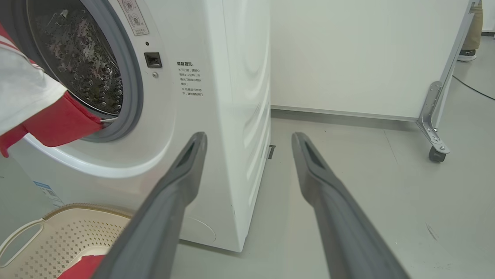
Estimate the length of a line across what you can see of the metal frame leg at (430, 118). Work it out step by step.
True size: about 26.7 cm
Endpoints: (428, 89), (435, 161)
Size in the image = sqrt((435 - 428)^2 + (161 - 89)^2) = 72 px
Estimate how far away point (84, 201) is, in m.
0.571
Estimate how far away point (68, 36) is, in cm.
43.0
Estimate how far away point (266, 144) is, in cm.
80.7
